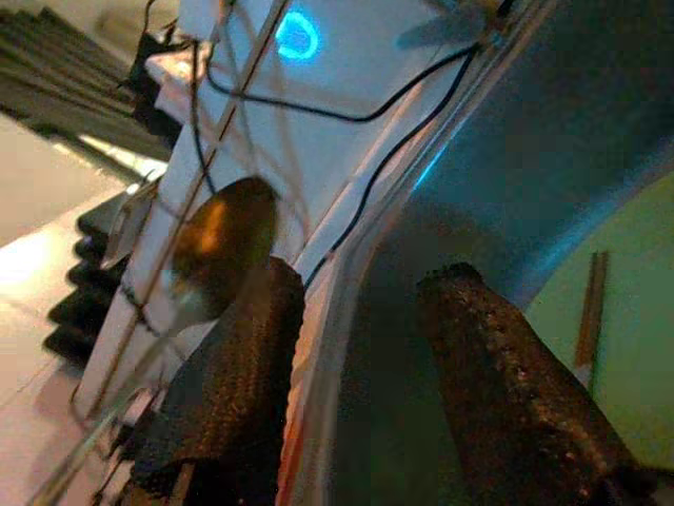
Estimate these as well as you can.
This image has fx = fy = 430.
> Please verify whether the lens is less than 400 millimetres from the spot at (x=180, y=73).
No.
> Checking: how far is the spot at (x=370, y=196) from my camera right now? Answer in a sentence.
The distance from the camera to the spot at (x=370, y=196) is 51.1 centimetres.
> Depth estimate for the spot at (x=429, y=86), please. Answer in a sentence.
The spot at (x=429, y=86) has a depth from the camera of 44.7 centimetres.
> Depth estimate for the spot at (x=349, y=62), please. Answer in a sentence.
In camera coordinates, the spot at (x=349, y=62) has a depth of 45.4 centimetres.
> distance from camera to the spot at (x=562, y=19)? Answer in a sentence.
Measured from the camera, the spot at (x=562, y=19) is 33.3 centimetres away.
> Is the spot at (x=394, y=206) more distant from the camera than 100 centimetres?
No.
